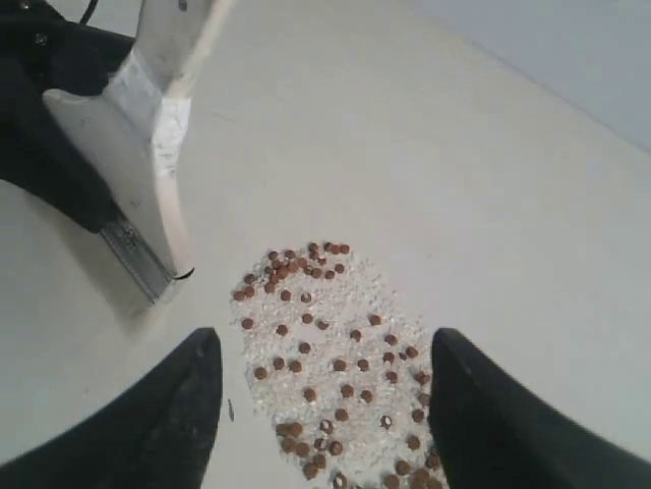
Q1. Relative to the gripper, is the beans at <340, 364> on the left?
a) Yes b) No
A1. b) No

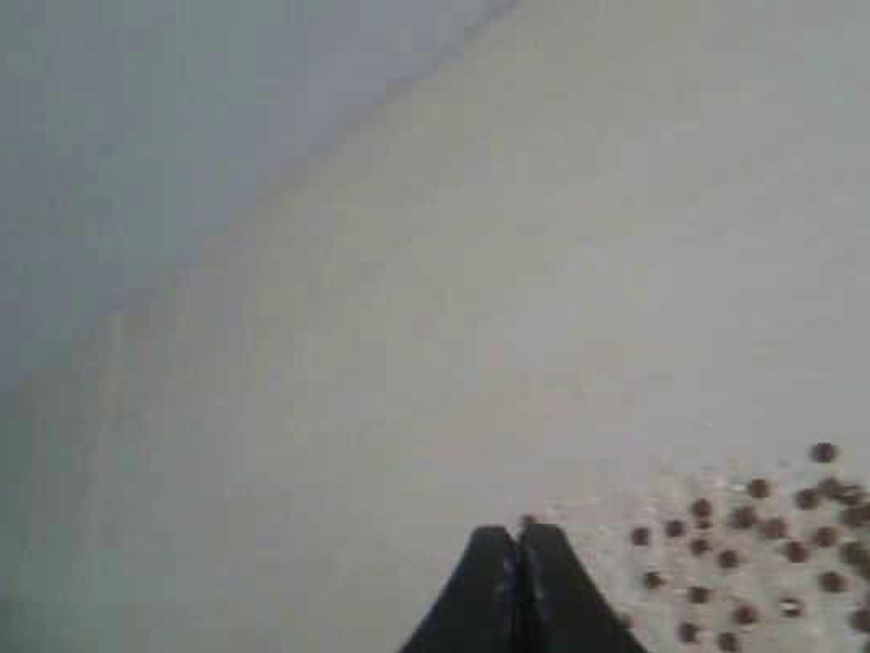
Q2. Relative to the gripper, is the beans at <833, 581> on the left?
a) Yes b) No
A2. b) No

